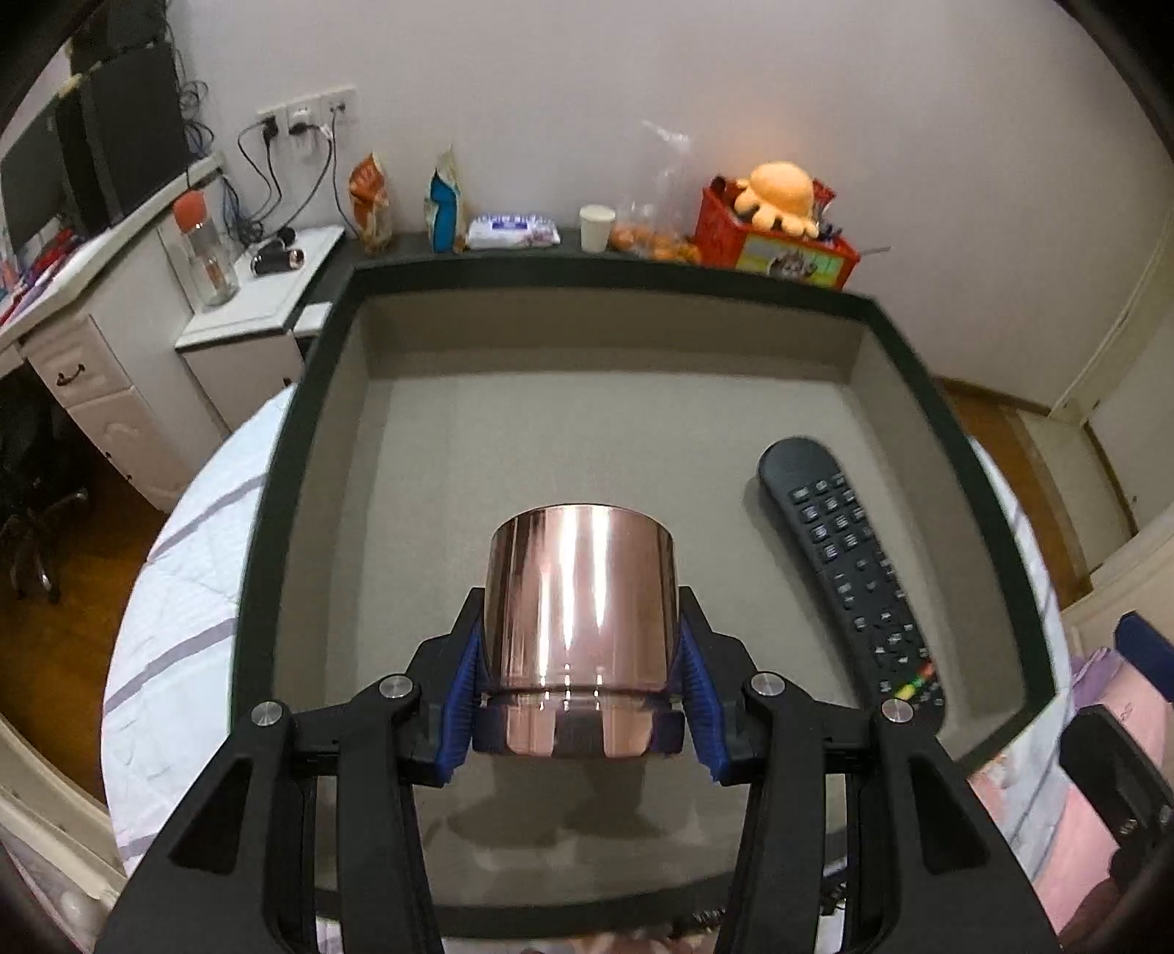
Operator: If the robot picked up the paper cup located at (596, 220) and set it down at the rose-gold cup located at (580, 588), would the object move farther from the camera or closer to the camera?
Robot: Closer.
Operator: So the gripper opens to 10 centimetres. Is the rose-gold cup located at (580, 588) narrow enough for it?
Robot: Yep.
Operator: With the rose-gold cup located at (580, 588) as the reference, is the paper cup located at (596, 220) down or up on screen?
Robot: Up.
